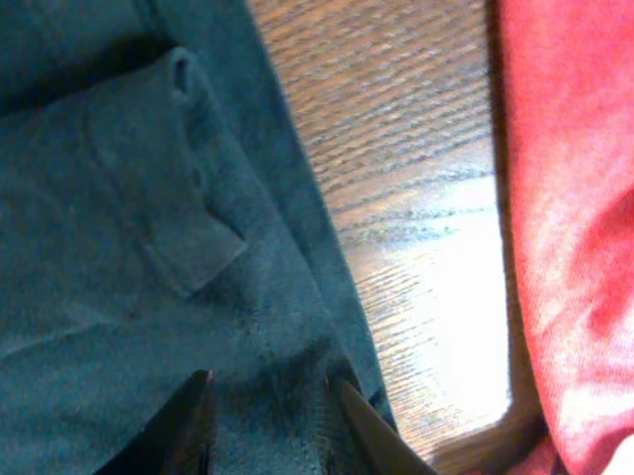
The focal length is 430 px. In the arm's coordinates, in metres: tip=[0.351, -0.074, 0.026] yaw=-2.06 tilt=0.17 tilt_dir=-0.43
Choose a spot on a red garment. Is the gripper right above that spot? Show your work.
Red garment: pixel (600, 52)
Going straight down, the gripper lands at: (266, 332)
Error right in the picture ≈ 0.078 m
Error up in the picture ≈ 0.075 m
Picture right, in the arm's axes = (cos(yaw), sin(yaw)) = (cos(-2.06), sin(-2.06)) = (-0.470, -0.883)
Picture up, in the arm's axes = (-sin(yaw), cos(yaw)) = (0.883, -0.470)
Move = error right × picture right + error up × picture up = 0.078 × (-0.470, -0.883) + 0.075 × (0.883, -0.470) = (0.030, -0.104) m
Goal = tip + move = (0.351, -0.074) + (0.030, -0.104) = (0.381, -0.178) m
Length of the move = √(0.030² + (-0.104)²) = 0.108 m
Lined up (within 0.02 m)? 0.108 ≥ 0.02, so no
